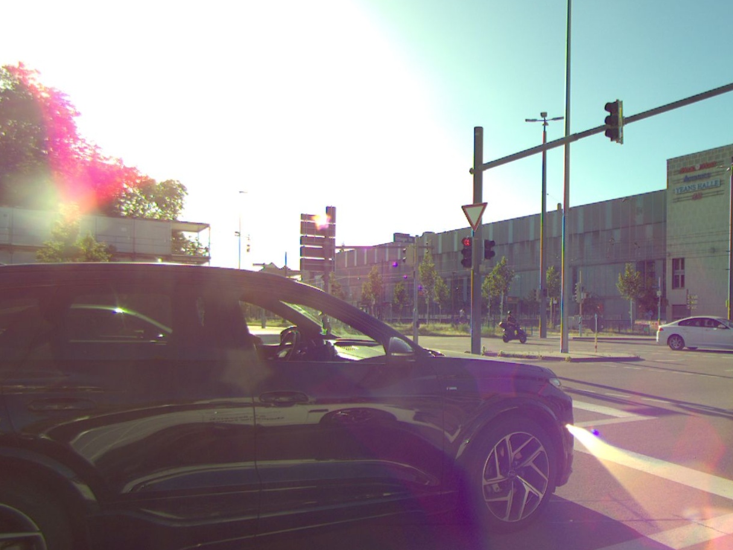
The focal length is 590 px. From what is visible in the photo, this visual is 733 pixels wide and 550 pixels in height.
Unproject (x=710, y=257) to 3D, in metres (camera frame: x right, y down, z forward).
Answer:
(39.73, -2.08, 64.28)

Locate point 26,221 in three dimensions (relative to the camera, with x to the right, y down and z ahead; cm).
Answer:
(-2318, -341, 4491)

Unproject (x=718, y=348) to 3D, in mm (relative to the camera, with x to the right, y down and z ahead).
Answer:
(13988, 2755, 21905)

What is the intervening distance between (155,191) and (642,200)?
57928mm

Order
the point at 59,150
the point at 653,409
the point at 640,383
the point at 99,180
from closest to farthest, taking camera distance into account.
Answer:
the point at 653,409 → the point at 640,383 → the point at 59,150 → the point at 99,180

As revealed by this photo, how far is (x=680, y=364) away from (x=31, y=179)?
53047 mm

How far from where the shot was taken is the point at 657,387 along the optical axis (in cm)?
1020

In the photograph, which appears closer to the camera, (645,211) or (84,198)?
(84,198)

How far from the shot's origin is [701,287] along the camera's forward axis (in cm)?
6508

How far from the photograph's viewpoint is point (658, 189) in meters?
71.3

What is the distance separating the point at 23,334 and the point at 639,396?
29.0ft

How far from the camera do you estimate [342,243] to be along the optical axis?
112 feet

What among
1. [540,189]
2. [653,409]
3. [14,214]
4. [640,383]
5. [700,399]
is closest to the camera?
[653,409]

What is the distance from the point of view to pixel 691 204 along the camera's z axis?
66889mm

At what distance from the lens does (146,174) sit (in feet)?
223

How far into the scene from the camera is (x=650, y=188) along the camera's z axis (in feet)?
238

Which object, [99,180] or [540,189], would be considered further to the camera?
[99,180]

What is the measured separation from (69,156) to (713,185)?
66.6 m

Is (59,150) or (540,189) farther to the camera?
(59,150)

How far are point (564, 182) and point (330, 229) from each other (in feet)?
56.3

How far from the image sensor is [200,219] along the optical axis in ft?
163

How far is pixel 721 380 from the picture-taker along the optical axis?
11.3 m

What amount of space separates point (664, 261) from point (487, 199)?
63325 mm
